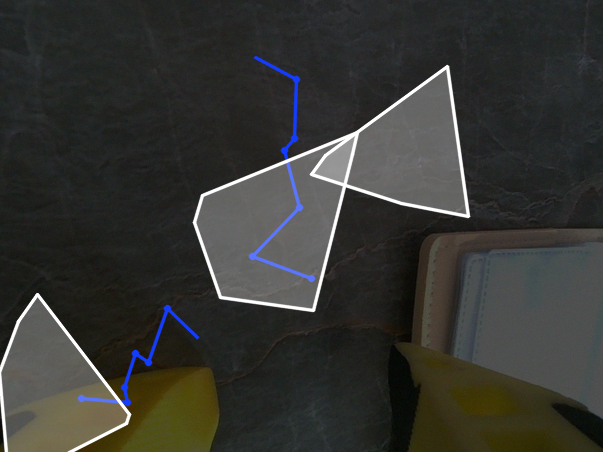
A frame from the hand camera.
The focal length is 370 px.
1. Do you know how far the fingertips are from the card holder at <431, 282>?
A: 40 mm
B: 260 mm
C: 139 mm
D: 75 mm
A
